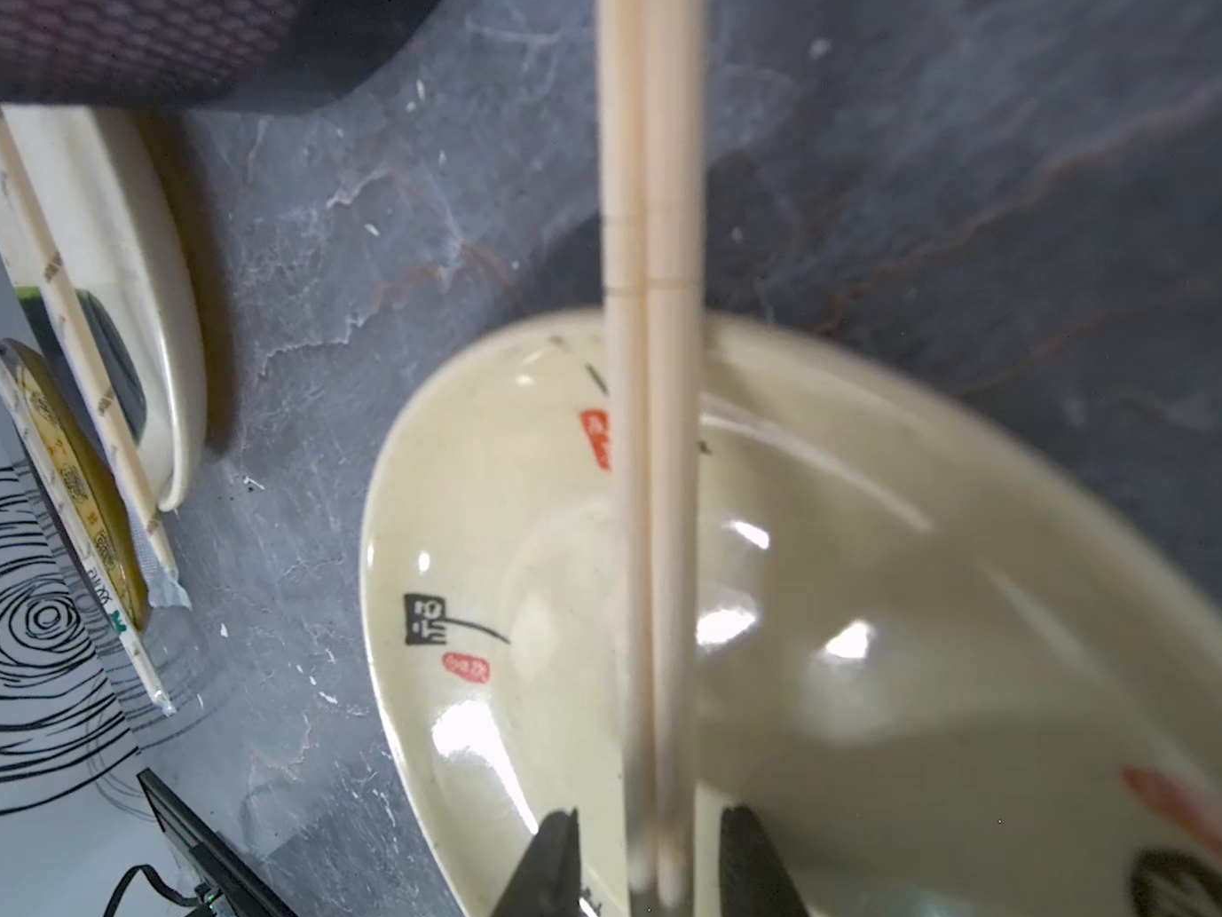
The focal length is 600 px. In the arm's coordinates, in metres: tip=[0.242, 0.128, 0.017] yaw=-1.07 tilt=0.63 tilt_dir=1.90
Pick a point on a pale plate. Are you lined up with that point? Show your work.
Pale plate: pixel (1082, 835)
Spot straight below the gripper: (694, 785)
Error right in the image ≈ 0.050 m
Error up in the image ≈ 0.029 m (measured in the arm's xy plane; from this camera angle, the point appears below the landing spot)
Image right, in the arm's axes = (cos(yaw), sin(yaw)) = (cos(-1.07), sin(-1.07)) = (0.480, -0.877)
Image up, in the arm's axes = (-sin(yaw), cos(yaw)) = (0.877, 0.480)
Move = error right × image right + error up × image up = 0.050 × (0.480, -0.877) + 0.029 × (0.877, 0.480) = (0.049, -0.030) m
New position = tip + move = (0.242, 0.128) + (0.049, -0.030) = (0.291, 0.098) m
Length of the move = √(0.049² + (-0.030)²) = 0.057 m
Lined up (within 0.02 m)? 0.057 ≥ 0.02, so no
